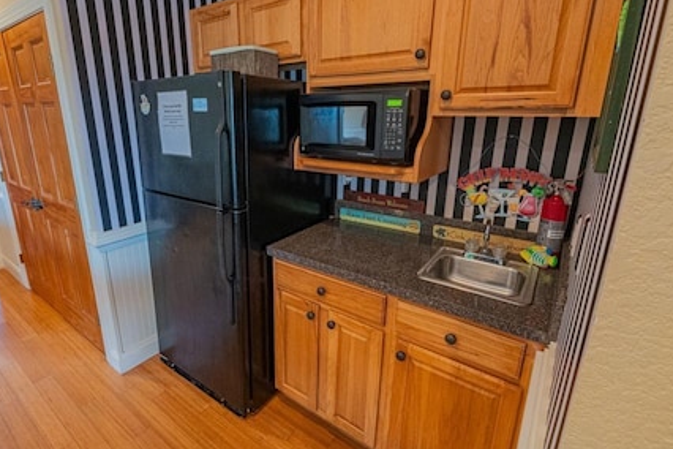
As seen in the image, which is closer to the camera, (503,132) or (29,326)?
(503,132)

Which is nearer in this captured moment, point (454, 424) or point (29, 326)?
point (454, 424)

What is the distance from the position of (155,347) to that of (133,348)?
6.0 inches

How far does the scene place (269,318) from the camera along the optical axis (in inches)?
68.6

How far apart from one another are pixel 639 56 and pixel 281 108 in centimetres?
130

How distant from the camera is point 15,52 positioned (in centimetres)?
185

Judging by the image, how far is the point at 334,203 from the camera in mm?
2023

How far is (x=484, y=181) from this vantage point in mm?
1626

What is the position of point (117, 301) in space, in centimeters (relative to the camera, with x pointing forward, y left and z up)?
(193, 131, -45)

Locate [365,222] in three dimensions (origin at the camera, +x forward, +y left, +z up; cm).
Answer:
(193, -13, 2)

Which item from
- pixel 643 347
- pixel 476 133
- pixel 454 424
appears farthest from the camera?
pixel 476 133

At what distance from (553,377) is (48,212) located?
2812 mm

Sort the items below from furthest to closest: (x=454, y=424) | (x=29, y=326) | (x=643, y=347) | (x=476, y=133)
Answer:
(x=29, y=326) > (x=476, y=133) > (x=454, y=424) > (x=643, y=347)

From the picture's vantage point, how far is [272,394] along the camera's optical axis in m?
1.92

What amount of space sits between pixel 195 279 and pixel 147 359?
2.90ft

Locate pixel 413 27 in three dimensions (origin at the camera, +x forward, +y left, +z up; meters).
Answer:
(1.31, -0.27, 0.73)

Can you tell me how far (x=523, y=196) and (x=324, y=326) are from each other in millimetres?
995

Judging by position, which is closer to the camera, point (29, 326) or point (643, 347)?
point (643, 347)

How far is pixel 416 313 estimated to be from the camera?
1.31 m

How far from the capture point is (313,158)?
1.60 meters

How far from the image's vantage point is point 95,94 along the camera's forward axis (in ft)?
5.32

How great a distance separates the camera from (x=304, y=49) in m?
1.56

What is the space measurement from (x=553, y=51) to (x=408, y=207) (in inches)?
34.0
